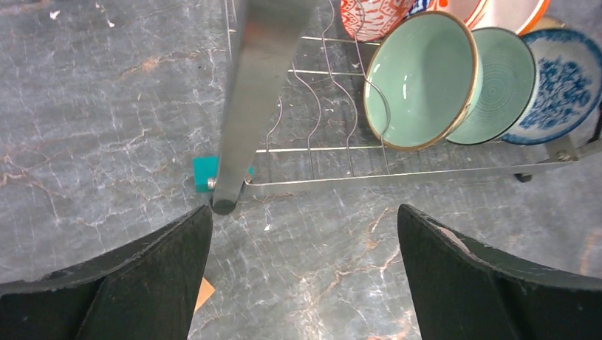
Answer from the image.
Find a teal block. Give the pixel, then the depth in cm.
column 203, row 172, 28.2 cm
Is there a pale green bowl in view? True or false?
True.
